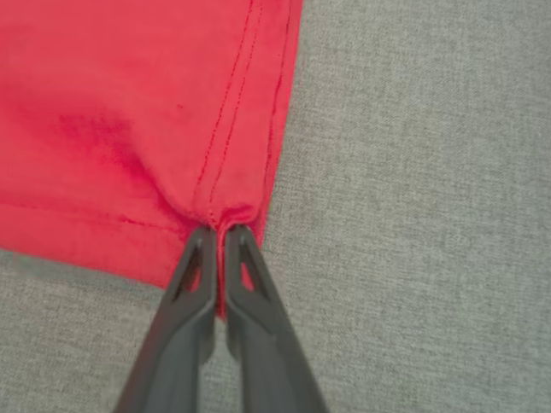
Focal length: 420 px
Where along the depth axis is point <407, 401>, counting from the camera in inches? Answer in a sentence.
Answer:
From where the picture was taken, point <407, 401> is about 6.2 inches away.
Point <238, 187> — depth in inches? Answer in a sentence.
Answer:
From where the picture was taken, point <238, 187> is about 5.1 inches away.
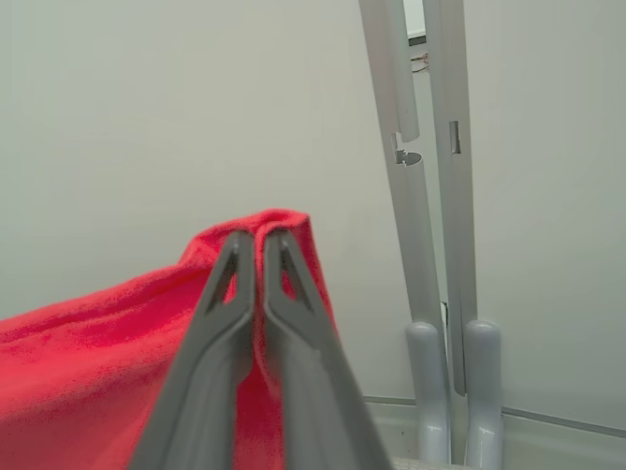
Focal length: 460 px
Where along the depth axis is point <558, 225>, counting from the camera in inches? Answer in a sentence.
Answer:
From where the picture was taken, point <558, 225> is about 20.3 inches away.
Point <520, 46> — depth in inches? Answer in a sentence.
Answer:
From where the picture was taken, point <520, 46> is about 16.4 inches away.
